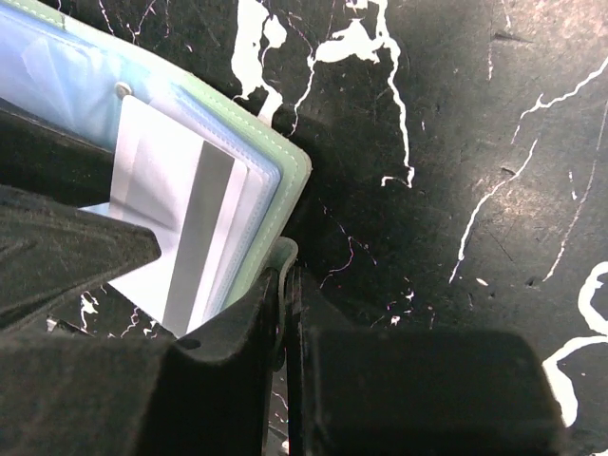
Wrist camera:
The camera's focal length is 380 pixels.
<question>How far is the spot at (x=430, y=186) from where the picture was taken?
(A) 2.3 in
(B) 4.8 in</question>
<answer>(B) 4.8 in</answer>
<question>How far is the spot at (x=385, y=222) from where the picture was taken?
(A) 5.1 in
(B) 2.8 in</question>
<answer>(A) 5.1 in</answer>
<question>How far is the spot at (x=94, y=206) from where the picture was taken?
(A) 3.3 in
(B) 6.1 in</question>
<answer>(B) 6.1 in</answer>
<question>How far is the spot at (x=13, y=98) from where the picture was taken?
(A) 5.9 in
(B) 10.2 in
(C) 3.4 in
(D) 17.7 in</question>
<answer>(A) 5.9 in</answer>
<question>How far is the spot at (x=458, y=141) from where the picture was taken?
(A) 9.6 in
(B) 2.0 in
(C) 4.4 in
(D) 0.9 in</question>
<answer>(C) 4.4 in</answer>
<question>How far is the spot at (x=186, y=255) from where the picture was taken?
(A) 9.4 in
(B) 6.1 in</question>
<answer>(B) 6.1 in</answer>
